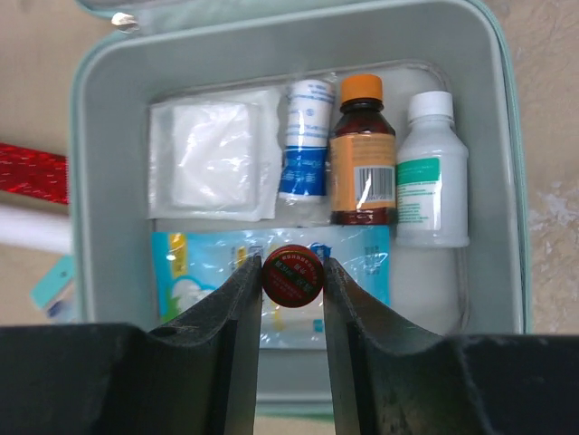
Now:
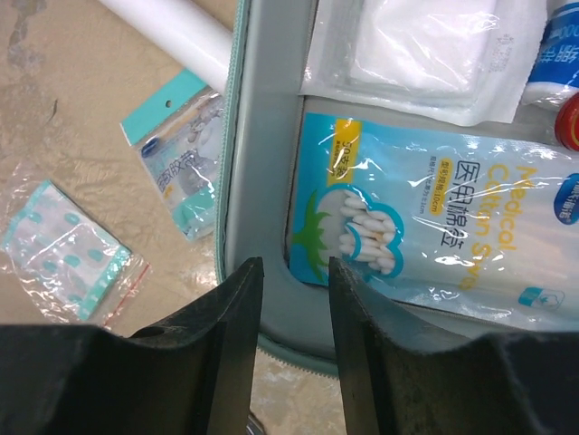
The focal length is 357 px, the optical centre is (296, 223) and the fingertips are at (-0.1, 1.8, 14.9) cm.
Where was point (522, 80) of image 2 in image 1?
[275, 191]
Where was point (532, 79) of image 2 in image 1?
[280, 190]
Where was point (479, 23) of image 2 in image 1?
[240, 161]
